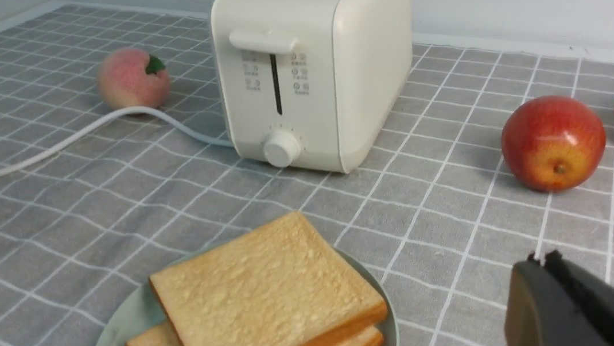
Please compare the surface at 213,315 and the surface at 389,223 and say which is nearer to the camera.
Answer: The surface at 213,315 is in front.
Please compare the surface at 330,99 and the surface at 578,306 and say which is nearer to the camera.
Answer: The surface at 578,306 is in front.
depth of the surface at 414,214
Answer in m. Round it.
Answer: Roughly 0.43 m.
